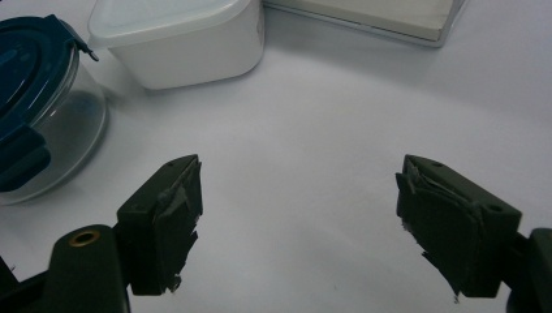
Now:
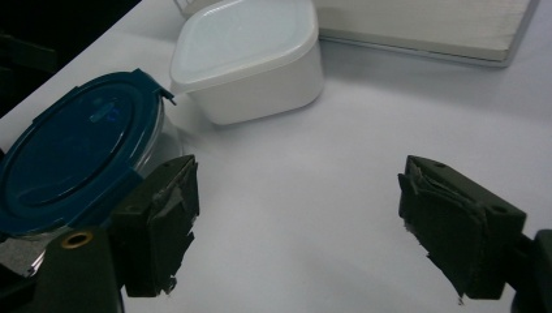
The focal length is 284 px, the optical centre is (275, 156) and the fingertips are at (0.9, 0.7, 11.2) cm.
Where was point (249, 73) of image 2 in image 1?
[176, 31]
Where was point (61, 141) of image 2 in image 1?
out of view
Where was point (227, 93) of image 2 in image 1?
[154, 52]
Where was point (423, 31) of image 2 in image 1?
[366, 5]
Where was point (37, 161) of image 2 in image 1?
out of view
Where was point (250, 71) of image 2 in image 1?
[177, 29]
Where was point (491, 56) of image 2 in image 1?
[426, 35]
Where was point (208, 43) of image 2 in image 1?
out of view
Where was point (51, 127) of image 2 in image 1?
out of view
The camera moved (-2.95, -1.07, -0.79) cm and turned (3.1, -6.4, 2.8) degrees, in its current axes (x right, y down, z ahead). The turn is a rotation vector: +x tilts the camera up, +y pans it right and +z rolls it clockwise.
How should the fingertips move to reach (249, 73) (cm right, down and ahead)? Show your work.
Same point in image 1: (176, 31)
Lens distortion: small
Without the rotation = (176, 31) rotated by (-3.1, 6.4, -2.8) degrees = (207, 57)
Shift in x = 207 - 249 = -42 px
Pixels from centre = 207 - 275 = -68 px
Depth = (focal length * move right - pixels from centre * move ahead) / shift = (284 * (-2.95) - (-68) * (-0.79)) / (-42) = (-837.8 - 53.72) / (-42) = -891.52 / (-42) = 21.2 cm
Right of the camera = (x - centre x) * depth / focal length = (249 - 275) * 21.2 / 284 = -1.9 cm
Down from the camera = (y - centre y) * depth / focal length = (73 - 156) * 21.2 / 284 = -6.2 cm
Offset = (right, down, depth) - fingertips = (-1.9, -6.2, 21.2) - (0.9, 0.7, 11.2) = (-2.8, -6.9, 10.0) cm
Would closing now pinch that exact spot? no
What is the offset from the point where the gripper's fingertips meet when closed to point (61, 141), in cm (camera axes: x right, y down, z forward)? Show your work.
Same point in image 1: out of view, so can't triangulate
Depth by eye ≈ 21.7 cm
Right of the camera ≈ -16.5 cm
Down from the camera ≈ -1.1 cm
Offset = (right, down, depth) - fingertips = (-16.5, -1.1, 21.7) - (0.9, 0.7, 11.2) = (-17.4, -1.8, 10.5) cm
Would closing now pinch that exact spot? no
